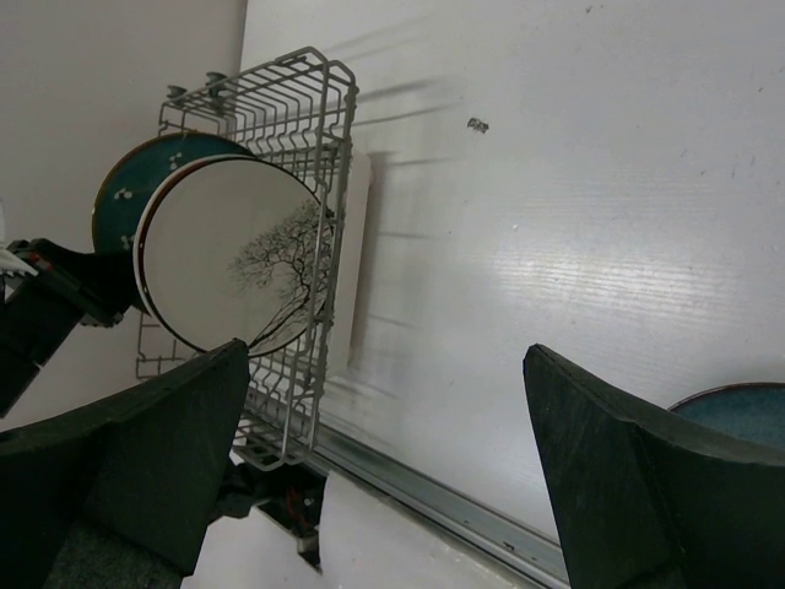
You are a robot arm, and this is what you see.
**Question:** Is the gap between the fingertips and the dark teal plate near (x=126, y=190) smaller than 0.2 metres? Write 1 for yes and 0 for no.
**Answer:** 0

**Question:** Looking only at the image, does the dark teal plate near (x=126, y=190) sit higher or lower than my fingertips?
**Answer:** higher

